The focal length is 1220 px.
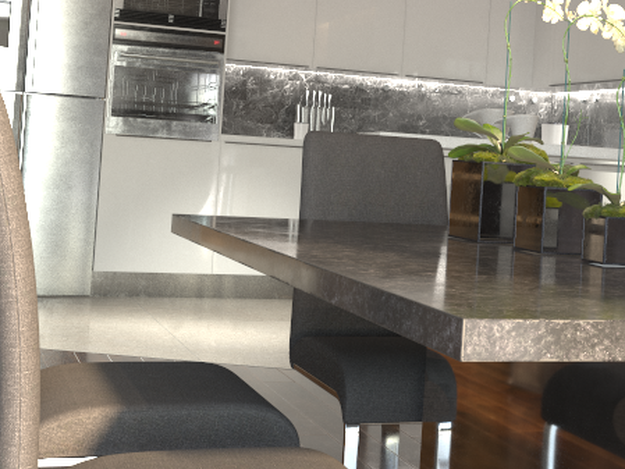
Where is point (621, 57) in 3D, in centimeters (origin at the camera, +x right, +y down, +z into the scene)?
(185, -106, 716)

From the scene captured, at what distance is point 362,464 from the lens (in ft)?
12.2

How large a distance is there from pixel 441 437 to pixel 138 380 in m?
0.58

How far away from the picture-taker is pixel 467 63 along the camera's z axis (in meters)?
8.20

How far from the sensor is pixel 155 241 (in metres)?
7.47

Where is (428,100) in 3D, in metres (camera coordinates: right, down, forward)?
(0.81, -0.93, 8.50)

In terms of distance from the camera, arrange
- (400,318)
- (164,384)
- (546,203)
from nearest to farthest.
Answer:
1. (400,318)
2. (546,203)
3. (164,384)

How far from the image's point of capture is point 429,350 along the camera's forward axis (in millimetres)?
2451

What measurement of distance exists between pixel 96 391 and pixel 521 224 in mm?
765

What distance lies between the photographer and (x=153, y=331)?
615 cm

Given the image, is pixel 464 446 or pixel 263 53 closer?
pixel 464 446

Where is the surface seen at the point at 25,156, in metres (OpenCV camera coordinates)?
(-1.64, -0.46, 7.29)

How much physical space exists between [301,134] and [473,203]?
18.7ft

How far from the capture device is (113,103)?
7.35 metres

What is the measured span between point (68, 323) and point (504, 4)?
148 inches

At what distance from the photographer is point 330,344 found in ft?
9.00

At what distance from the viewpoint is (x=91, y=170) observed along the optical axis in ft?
24.1

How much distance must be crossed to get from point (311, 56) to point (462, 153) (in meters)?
5.70

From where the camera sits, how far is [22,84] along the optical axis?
725 centimetres

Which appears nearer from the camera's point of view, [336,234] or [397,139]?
[336,234]

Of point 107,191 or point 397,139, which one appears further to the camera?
point 107,191

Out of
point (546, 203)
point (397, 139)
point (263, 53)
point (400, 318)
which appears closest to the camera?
point (400, 318)

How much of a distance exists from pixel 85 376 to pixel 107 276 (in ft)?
17.3
